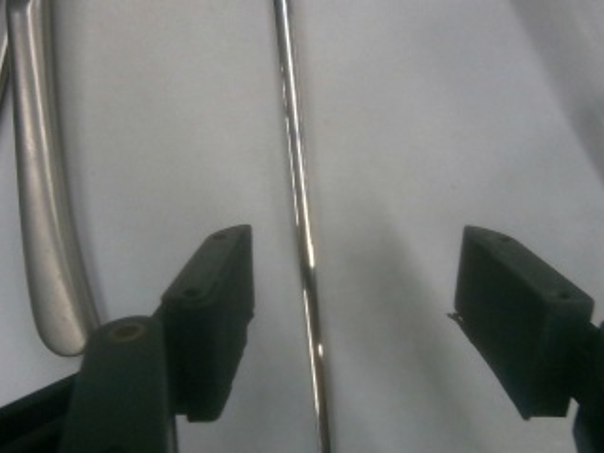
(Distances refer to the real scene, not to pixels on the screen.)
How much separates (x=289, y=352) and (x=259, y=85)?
0.09 metres

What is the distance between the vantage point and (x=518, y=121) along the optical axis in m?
0.13

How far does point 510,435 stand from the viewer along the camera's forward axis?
134 millimetres

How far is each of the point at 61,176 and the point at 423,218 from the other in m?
0.12

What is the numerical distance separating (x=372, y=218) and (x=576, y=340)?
0.245 ft

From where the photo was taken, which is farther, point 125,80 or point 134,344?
point 125,80

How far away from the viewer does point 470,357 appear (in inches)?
5.26

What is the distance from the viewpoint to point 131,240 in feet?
0.45

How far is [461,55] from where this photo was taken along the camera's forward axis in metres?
0.13

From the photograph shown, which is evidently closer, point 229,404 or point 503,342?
point 503,342

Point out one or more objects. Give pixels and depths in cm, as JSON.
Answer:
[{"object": "metal rod", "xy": [302, 201], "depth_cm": 13.5}]

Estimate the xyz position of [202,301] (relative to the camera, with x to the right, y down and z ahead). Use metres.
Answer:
(-0.016, 0.012, 0.069)

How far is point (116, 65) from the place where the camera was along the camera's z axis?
0.445ft

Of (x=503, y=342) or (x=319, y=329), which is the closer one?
(x=503, y=342)

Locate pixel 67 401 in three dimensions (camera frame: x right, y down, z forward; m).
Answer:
(-0.036, 0.027, 0.064)

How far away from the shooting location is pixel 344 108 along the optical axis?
13.4 centimetres

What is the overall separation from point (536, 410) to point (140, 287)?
0.379 ft

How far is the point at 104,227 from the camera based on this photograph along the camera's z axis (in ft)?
0.45
